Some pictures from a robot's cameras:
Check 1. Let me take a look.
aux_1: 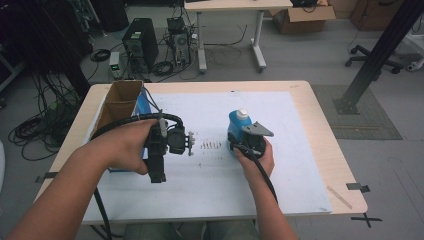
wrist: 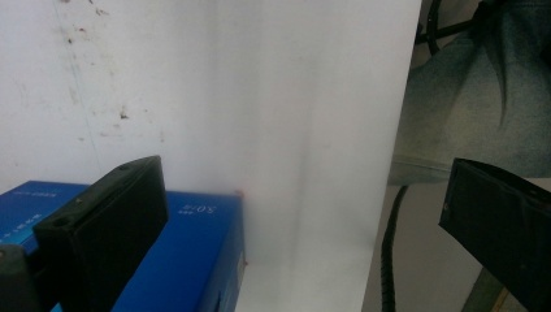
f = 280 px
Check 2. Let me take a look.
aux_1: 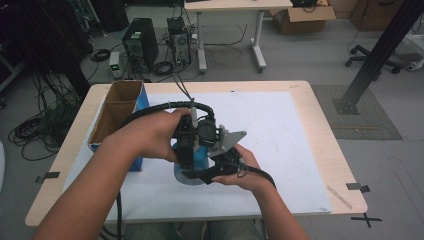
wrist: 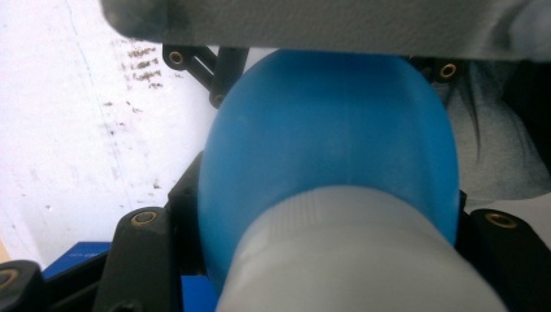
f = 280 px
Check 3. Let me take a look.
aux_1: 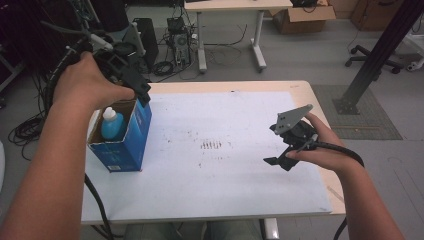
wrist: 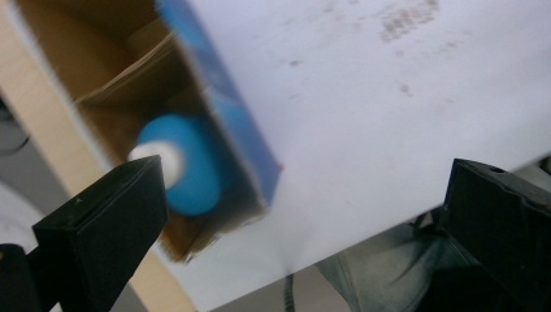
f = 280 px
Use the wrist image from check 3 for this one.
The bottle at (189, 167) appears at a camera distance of 0.21 metres.
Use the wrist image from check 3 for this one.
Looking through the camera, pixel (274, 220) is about 0.39 metres away.
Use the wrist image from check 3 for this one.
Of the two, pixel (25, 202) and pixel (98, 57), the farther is pixel (25, 202).
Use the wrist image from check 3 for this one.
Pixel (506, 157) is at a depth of 0.36 metres.
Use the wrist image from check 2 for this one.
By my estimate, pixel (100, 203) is 0.35 metres from the camera.
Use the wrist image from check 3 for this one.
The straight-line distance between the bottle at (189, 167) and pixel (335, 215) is 0.24 metres.
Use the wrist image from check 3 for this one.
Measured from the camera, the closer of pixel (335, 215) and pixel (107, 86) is pixel (107, 86).
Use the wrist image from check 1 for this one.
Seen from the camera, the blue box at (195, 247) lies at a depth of 0.22 metres.
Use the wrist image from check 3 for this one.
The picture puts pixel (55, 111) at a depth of 0.41 metres.
